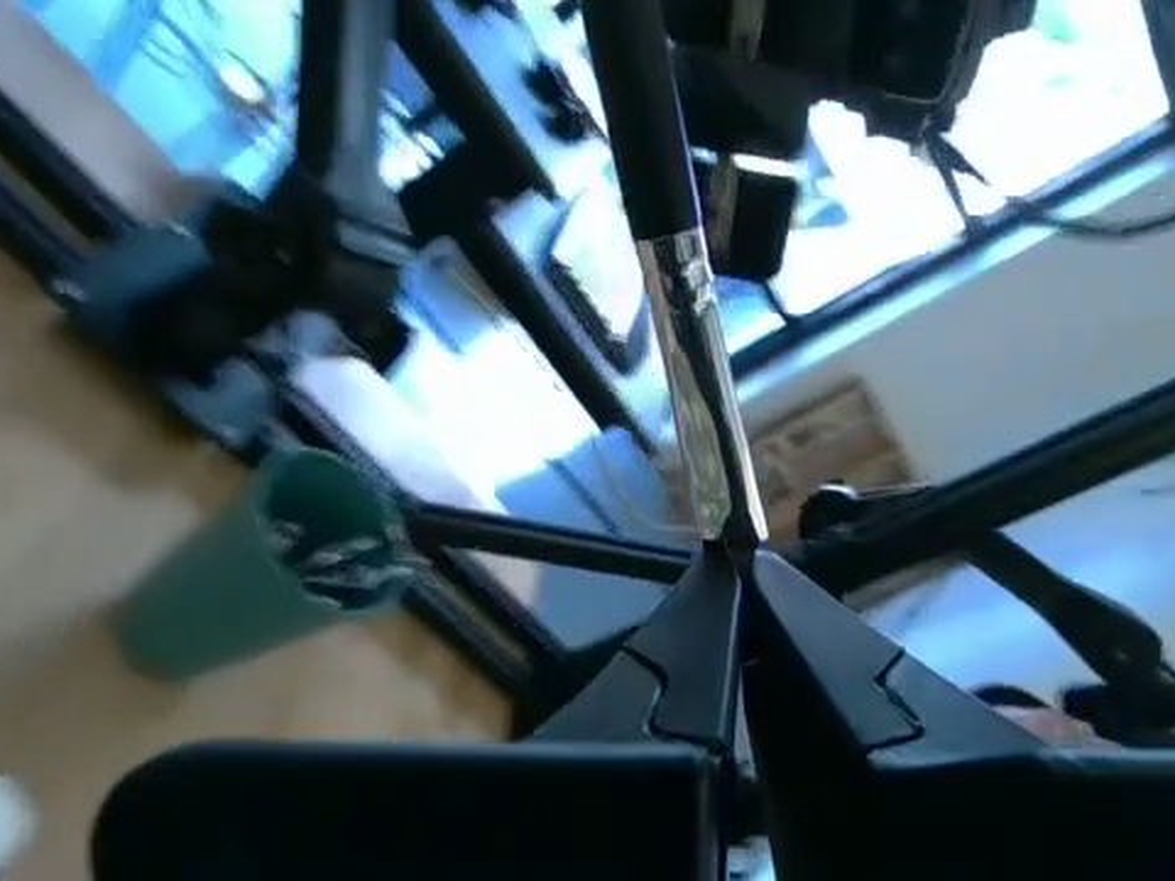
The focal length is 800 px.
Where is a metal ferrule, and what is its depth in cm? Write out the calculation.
Position in the image: (676, 265)
Endpoints: (669, 237), (736, 545)
Size in pixels = sqrt((736 - 669)^2 + (545 - 237)^2) = 315 px
Real size: about 4.1 cm
Distance from the camera = focal length * real size / size in pixels = 800 * 4.1 / 315 = 10.4 cm
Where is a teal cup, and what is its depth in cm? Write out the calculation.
Position in the image: (223, 603)
Endpoints: (125, 602), (396, 510)
Size in pixels = sqrt((396 - 125)^2 + (602 - 510)^2) = 286 px
Real size: about 13.3 cm
Distance from the camera = focal length * real size / size in pixels = 800 * 13.3 / 286 = 37.2 cm
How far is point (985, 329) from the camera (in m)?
3.093
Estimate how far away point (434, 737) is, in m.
0.529
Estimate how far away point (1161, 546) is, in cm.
289.3
